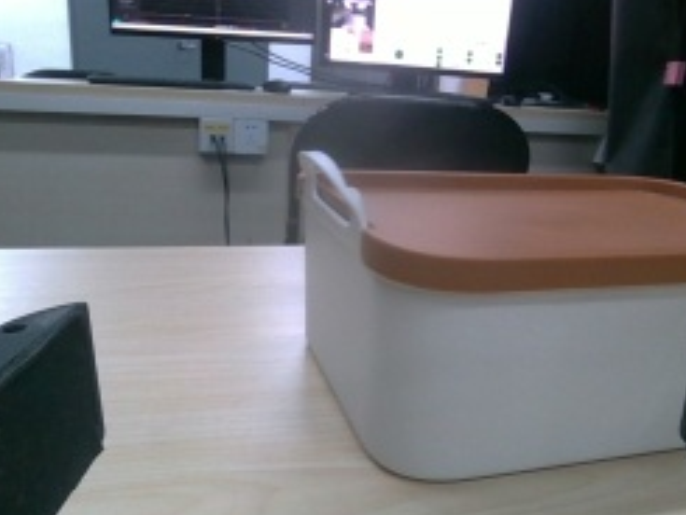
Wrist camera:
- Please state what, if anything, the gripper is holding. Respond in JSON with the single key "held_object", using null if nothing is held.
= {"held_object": null}
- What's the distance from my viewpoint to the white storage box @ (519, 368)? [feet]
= 0.8
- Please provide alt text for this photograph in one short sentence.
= A white container with a brown lid rests on a light wooden table, with a desk and monitors in the background.
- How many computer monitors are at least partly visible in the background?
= Two monitors
